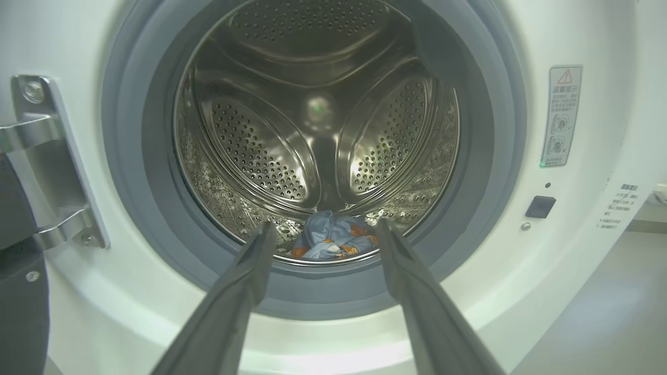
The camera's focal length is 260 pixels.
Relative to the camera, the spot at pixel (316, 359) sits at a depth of 304 mm.
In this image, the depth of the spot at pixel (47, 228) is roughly 170 mm.
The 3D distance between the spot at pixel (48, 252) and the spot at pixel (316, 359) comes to 281 mm.
